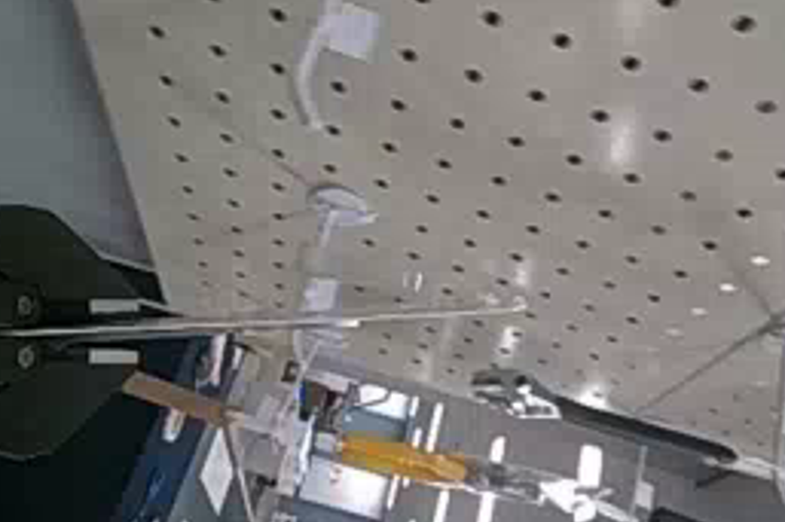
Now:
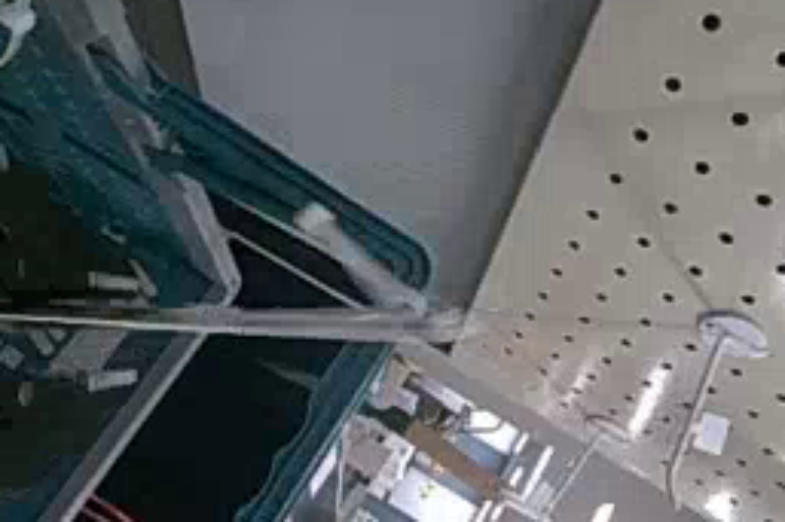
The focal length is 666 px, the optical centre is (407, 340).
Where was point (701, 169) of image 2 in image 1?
[217, 52]
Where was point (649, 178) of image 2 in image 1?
[190, 74]
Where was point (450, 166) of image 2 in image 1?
[65, 111]
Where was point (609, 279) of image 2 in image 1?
[226, 183]
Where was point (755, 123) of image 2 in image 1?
out of view
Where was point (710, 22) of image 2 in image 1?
out of view
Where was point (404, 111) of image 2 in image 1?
out of view
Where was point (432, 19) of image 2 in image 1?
out of view
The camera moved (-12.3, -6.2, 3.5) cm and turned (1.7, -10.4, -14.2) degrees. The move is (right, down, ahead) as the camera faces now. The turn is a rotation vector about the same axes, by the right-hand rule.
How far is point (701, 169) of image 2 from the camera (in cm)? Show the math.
Match in image 1: (217, 52)
Lens distortion: small
Without the rotation = (217, 52) rotated by (-1.7, 10.4, 14.2) degrees = (413, 60)
Disparity in x = 413 - 701 = -288 px
Pixels from centre = 413 - 407 = 6 px
Depth = (focal length × move right - pixels from centre × move ahead) / disparity = (666 × (-12.3) - 6 × 3.5) / (-288) = (-8191.8 - 21) / (-288) = -8212.8 / (-288) = 28.5 cm
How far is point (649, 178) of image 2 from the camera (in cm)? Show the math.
Match in image 1: (190, 74)
Lens distortion: small
Without the rotation = (190, 74) rotated by (-1.7, 10.4, 14.2) degrees = (383, 76)
Disparity in x = 383 - 649 = -266 px
Pixels from centre = 383 - 407 = -24 px
Depth = (focal length × move right - pixels from centre × move ahead) / disparity = (666 × (-12.3) - (-24) × 3.5) / (-266) = (-8191.8 - (-84)) / (-266) = -8107.8 / (-266) = 30.5 cm
